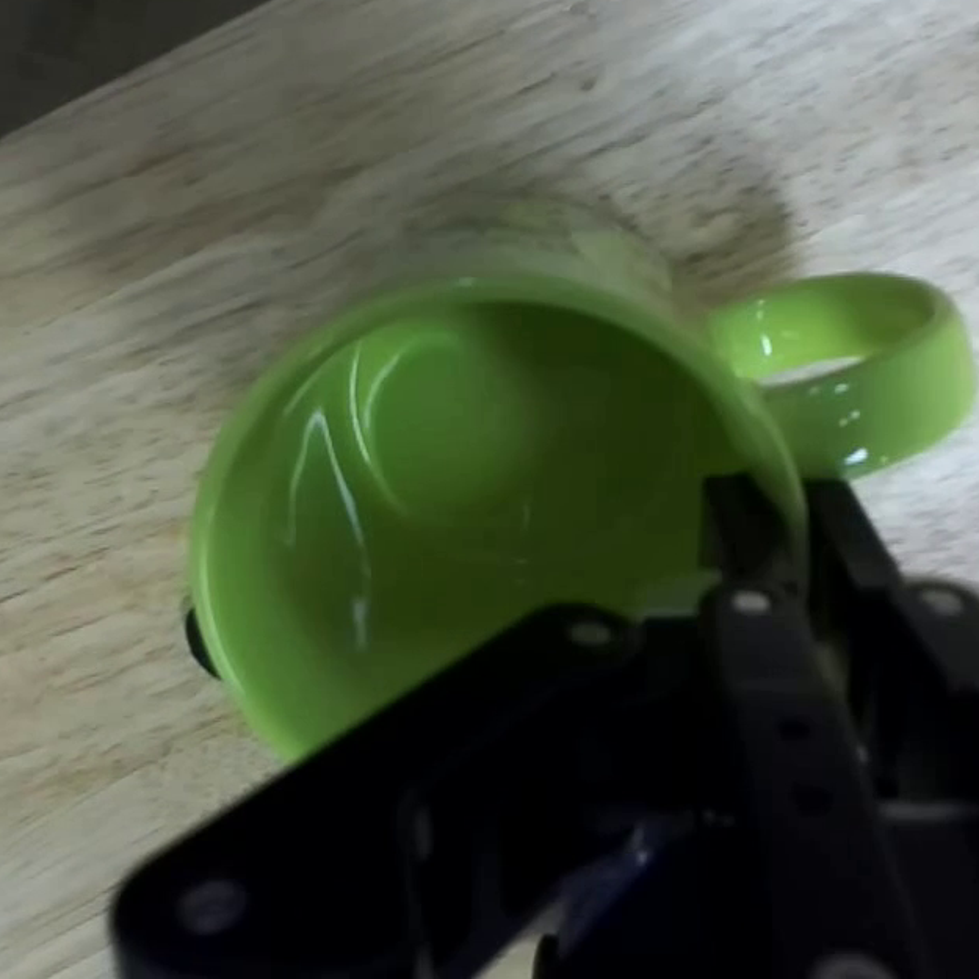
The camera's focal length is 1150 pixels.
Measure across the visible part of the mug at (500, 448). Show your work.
Actual size ≈ 13.2 cm
Endpoints: (188, 567), (929, 286)
Size in pixels = √((929 − 188)² + (567 − 286)²) = 792 px
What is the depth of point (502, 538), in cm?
24.3
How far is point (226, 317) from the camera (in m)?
0.245
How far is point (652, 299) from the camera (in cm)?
16.2
